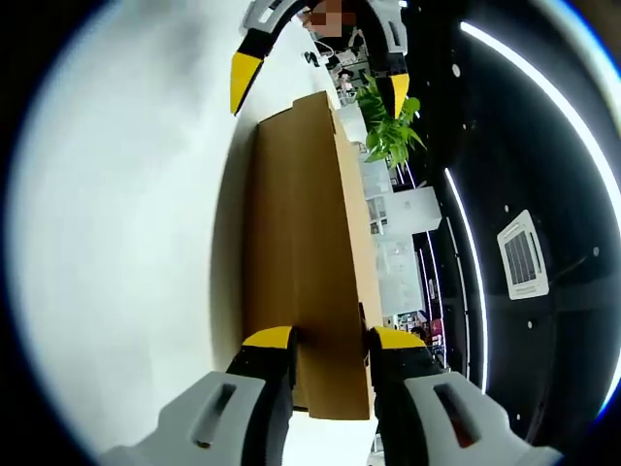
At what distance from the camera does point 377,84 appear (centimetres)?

15.3 centimetres or so.

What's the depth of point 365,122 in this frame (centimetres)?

61.8 centimetres.

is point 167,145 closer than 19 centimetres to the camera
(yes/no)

Yes.

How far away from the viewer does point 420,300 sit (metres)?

It's about 1.021 metres away.

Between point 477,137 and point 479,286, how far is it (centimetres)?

273.9 centimetres

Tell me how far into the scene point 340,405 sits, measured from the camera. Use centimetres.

Around 9.7 centimetres.

